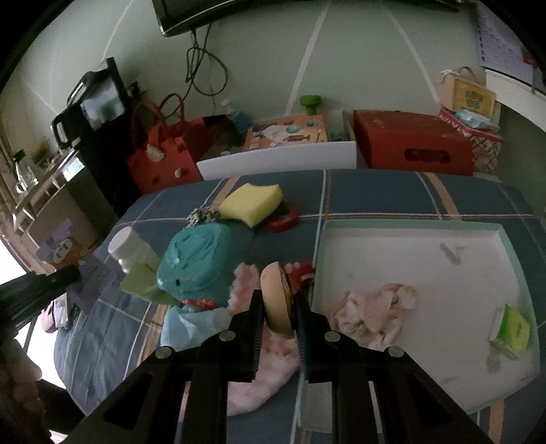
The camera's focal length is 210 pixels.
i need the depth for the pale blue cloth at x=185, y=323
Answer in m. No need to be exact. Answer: 0.18 m
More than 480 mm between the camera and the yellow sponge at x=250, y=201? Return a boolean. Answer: false
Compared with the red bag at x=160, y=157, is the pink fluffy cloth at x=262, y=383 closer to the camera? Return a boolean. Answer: true
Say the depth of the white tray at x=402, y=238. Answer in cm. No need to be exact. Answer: 24 cm
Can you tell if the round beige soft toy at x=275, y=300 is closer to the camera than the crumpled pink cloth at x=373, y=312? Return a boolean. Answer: true
